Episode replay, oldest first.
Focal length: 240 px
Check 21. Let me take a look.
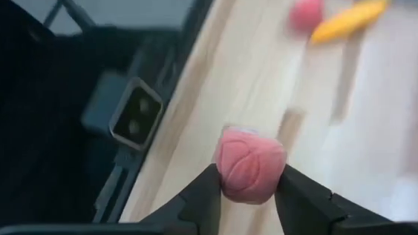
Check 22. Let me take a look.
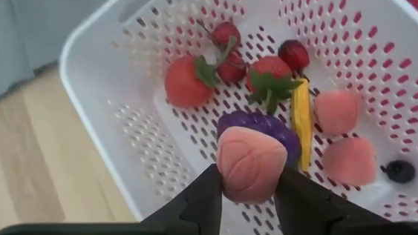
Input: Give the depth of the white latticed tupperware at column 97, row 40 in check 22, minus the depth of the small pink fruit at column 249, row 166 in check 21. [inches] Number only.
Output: 2.0
